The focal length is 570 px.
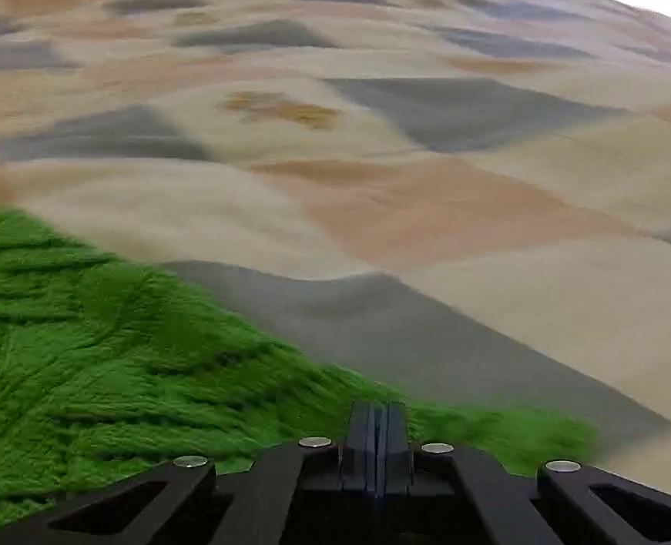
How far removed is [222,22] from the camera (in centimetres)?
63.6

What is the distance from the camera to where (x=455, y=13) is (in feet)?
2.48

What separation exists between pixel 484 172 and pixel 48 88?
38.4 cm

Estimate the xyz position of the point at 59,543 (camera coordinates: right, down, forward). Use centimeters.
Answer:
(-3.7, 3.4, 6.3)

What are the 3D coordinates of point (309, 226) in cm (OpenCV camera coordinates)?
(-1.2, -2.1, 26.7)

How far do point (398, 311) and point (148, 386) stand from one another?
0.10 metres

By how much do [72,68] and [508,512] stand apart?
0.56 meters

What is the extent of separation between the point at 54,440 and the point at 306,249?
5.65 inches

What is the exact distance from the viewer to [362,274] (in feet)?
0.77

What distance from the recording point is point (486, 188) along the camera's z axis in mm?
310

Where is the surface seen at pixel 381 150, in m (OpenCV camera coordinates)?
(0.027, -0.074, 0.345)

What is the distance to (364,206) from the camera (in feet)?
0.95

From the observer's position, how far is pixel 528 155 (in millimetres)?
341

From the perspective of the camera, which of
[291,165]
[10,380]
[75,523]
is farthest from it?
[291,165]

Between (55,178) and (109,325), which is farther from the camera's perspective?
(55,178)

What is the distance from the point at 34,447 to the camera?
0.12 m

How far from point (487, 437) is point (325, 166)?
8.83 inches

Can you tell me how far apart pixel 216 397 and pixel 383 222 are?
0.16 meters

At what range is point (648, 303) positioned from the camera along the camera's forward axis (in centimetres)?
21.2

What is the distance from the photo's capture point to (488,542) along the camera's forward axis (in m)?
0.07

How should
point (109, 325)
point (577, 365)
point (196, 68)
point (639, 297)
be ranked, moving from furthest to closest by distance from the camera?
point (196, 68) → point (639, 297) → point (577, 365) → point (109, 325)

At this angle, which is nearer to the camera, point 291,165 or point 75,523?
point 75,523
